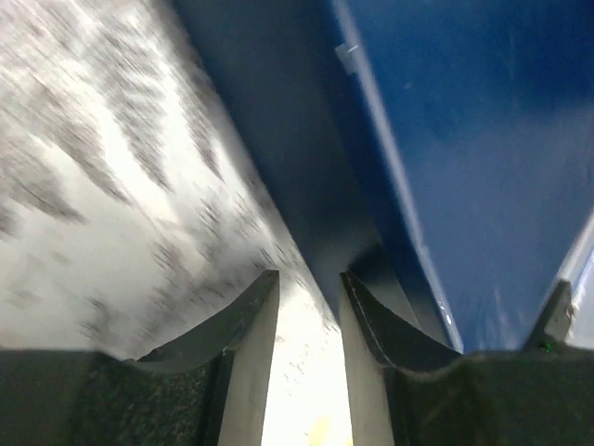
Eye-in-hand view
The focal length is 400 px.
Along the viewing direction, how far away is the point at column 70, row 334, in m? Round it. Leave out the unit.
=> 0.11
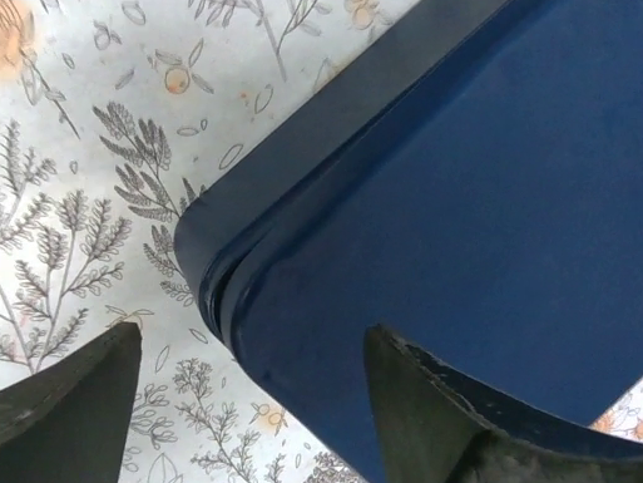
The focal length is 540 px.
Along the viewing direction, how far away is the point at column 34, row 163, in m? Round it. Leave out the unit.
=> 0.18
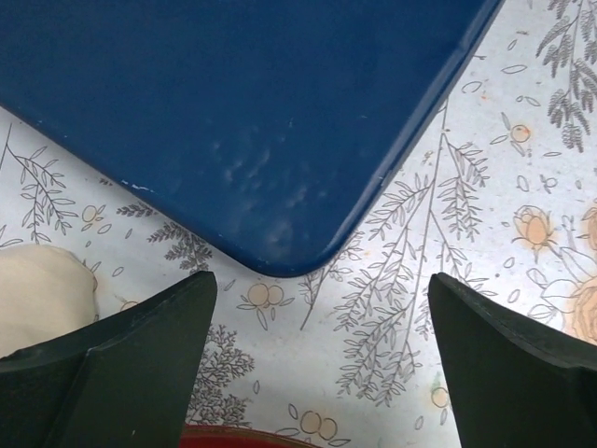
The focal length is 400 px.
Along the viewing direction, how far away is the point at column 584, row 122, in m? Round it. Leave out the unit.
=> 0.19
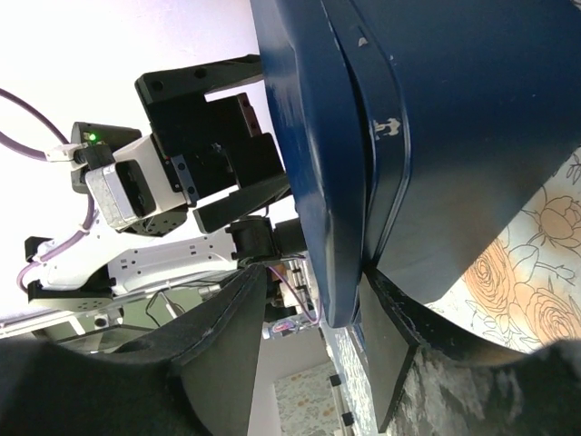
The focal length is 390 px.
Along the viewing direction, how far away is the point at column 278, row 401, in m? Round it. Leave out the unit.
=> 2.49
